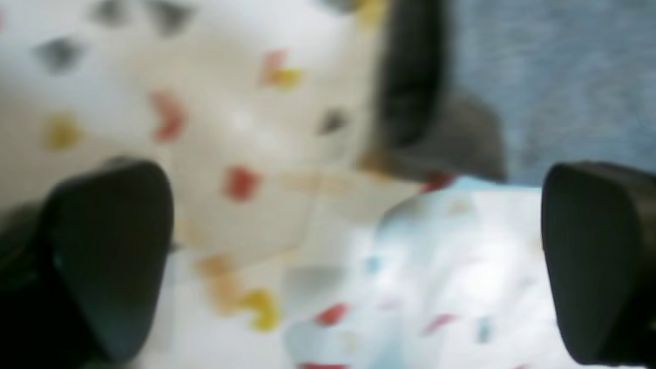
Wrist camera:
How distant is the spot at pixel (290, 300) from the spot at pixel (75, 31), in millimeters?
80 mm

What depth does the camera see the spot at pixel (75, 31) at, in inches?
4.3 in

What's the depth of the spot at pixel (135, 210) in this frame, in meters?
0.085 m

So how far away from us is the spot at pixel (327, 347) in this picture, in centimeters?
13.1 cm

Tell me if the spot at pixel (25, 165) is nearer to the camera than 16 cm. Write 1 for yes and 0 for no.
1

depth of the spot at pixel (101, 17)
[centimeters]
11.1 cm

